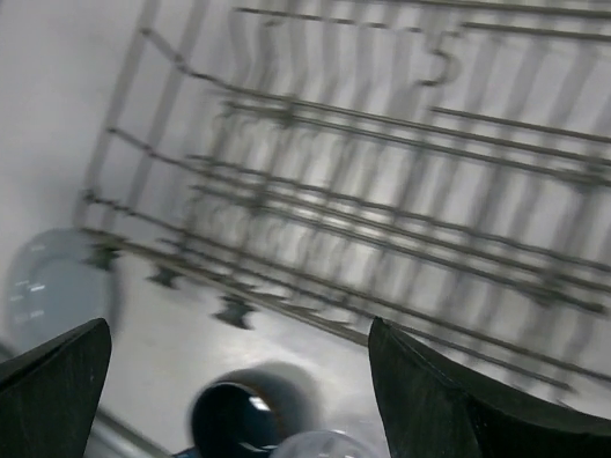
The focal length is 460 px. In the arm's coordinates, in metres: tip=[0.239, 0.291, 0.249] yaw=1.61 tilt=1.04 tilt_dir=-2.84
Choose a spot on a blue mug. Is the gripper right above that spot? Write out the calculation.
Blue mug: at (245, 413)
Going straight down, the gripper lands at: (367, 328)
Error right in the picture ≈ -0.104 m
Error up in the picture ≈ -0.074 m
Picture right, in the arm's axes = (cos(yaw), sin(yaw)) = (cos(1.61), sin(1.61)) = (-0.039, 0.999)
Picture up, in the arm's axes = (-sin(yaw), cos(yaw)) = (-0.999, -0.039)
Move = error right × picture right + error up × picture up = -0.104 × (-0.039, 0.999) + (-0.074) × (-0.999, -0.039) = (0.078, -0.101) m
Target = tip + move = (0.239, 0.291) + (0.078, -0.101) = (0.317, 0.190) m
Distance to move = √(0.078² + (-0.101)²) = 0.128 m
Lined up (within 0.02 m)? 0.128 ≥ 0.02, so no
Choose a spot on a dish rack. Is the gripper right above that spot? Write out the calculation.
Dish rack: at (338, 162)
Going straight down, the gripper lands at: (367, 328)
Error right in the picture ≈ -0.020 m
Error up in the picture ≈ 0.139 m
Picture right, in the arm's axes = (cos(yaw), sin(yaw)) = (cos(1.61), sin(1.61)) = (-0.039, 0.999)
Picture up, in the arm's axes = (-sin(yaw), cos(yaw)) = (-0.999, -0.039)
Move = error right × picture right + error up × picture up = -0.020 × (-0.039, 0.999) + 0.139 × (-0.999, -0.039) = (-0.138, -0.025) m
Target = tip + move = (0.239, 0.291) + (-0.138, -0.025) = (0.101, 0.266) m
Distance to move = √((-0.138)² + (-0.025)²) = 0.140 m
Lined up (within 0.02 m)? 0.140 ≥ 0.02, so no
